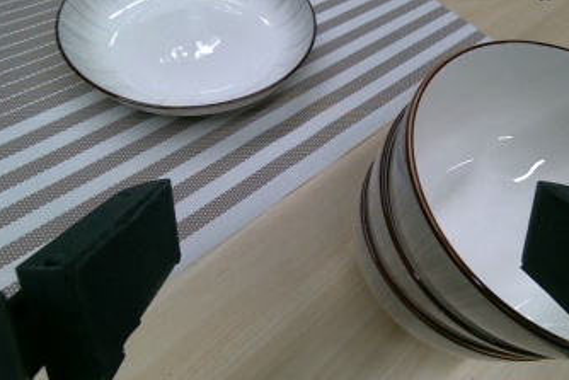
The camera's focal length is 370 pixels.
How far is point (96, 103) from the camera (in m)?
0.257
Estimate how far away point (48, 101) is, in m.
0.253
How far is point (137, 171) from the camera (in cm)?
23.4
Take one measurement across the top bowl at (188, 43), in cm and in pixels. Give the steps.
Actual span ≈ 16.9 cm
Edge pixels: (58, 43), (312, 43)
Span in the image = 312 - 58 = 254 px
